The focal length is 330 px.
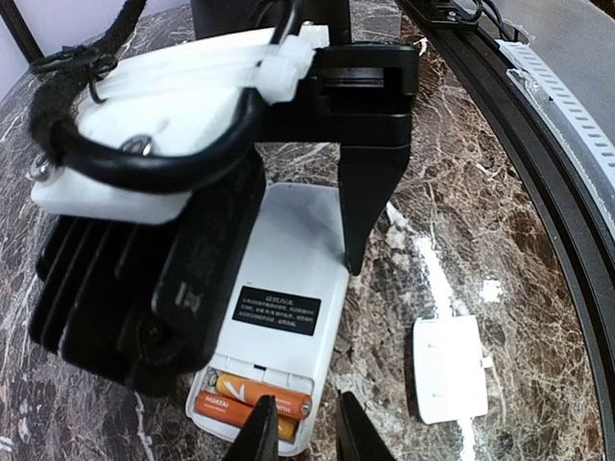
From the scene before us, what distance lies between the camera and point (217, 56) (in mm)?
52

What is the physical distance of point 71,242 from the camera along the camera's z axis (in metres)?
0.045

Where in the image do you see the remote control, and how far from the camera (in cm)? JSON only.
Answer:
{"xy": [289, 279], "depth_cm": 14.8}

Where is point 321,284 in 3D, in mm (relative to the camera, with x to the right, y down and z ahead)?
(10, 23, 144)

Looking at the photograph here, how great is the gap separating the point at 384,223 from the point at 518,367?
4.16 inches

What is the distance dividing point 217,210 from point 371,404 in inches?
4.72

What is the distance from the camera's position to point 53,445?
12.5 cm

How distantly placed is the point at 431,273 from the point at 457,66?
21.5cm

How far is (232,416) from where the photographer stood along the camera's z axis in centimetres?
11.9

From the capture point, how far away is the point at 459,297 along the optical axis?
0.150 meters

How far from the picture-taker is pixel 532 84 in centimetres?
22.7

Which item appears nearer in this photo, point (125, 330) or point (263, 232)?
point (125, 330)

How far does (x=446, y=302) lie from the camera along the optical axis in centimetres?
15.0

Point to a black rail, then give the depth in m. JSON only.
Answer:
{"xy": [567, 221], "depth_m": 0.162}

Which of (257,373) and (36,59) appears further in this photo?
(36,59)

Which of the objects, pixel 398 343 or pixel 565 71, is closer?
pixel 398 343

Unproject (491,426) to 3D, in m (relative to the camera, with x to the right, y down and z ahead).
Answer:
(0.088, 0.089, 0.115)

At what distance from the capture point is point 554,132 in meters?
0.200

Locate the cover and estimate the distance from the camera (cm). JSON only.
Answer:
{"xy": [449, 369], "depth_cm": 13.1}

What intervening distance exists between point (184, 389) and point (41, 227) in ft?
0.616
